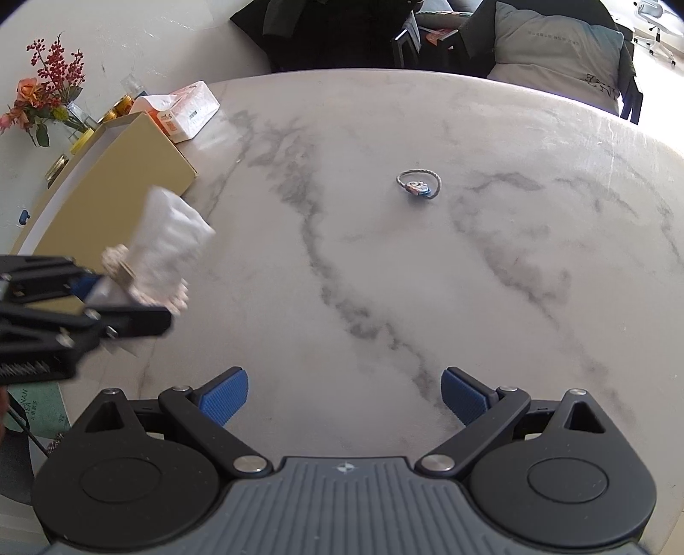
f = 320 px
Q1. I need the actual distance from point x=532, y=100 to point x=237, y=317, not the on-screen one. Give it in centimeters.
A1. 35.7cm

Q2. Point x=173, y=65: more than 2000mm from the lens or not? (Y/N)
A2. N

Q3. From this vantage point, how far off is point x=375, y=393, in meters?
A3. 0.175m

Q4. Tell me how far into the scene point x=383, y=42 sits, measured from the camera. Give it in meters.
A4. 0.723m

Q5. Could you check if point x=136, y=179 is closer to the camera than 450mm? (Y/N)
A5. Y

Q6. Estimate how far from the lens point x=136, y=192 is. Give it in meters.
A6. 0.288m

